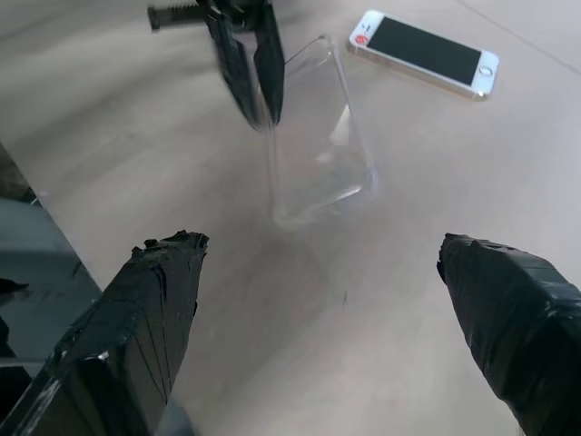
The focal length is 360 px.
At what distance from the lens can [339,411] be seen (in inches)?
6.36

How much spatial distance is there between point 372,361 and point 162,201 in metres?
0.146

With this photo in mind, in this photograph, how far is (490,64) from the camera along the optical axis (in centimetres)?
29.3

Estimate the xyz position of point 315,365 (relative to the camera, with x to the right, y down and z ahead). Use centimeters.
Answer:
(1.4, 7.1, 17.1)

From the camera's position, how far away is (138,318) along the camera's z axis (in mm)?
60

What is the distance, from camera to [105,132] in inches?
9.27

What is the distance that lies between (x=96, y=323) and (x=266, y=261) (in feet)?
0.455

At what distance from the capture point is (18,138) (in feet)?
0.758

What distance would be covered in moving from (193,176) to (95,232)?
0.211 feet

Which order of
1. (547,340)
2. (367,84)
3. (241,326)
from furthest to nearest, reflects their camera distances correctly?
1. (367,84)
2. (241,326)
3. (547,340)

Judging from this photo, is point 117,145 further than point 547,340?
Yes

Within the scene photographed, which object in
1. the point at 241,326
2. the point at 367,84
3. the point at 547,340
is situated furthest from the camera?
the point at 367,84

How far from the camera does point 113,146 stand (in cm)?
23.1

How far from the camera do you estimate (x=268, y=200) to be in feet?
0.699

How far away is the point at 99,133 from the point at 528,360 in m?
0.253

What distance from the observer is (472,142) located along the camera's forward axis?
0.249 meters

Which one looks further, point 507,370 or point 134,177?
point 134,177

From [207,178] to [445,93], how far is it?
19.3cm

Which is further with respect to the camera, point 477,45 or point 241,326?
point 477,45

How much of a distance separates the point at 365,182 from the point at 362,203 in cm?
1.6

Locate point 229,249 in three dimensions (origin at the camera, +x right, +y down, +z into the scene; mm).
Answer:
(-31, 18, 199)

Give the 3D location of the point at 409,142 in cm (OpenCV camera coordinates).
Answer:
(8.5, -5.2, 24.3)

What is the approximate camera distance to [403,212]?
214mm
